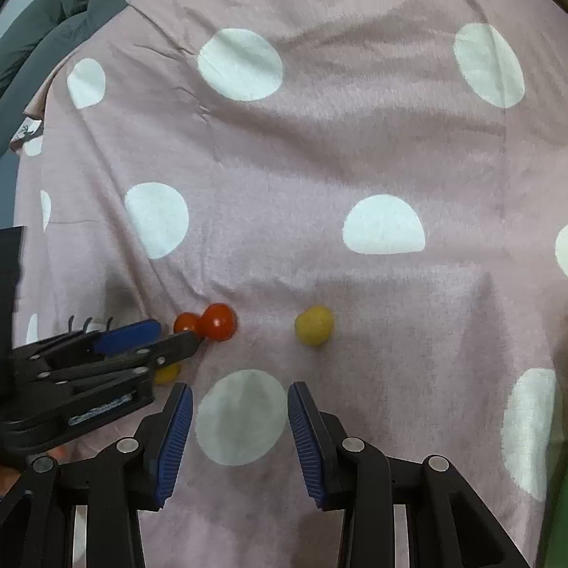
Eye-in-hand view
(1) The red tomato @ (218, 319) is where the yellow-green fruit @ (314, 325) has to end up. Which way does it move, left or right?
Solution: left
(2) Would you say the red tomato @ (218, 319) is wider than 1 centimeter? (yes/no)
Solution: yes
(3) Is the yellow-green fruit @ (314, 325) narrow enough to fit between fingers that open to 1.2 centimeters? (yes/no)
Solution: no
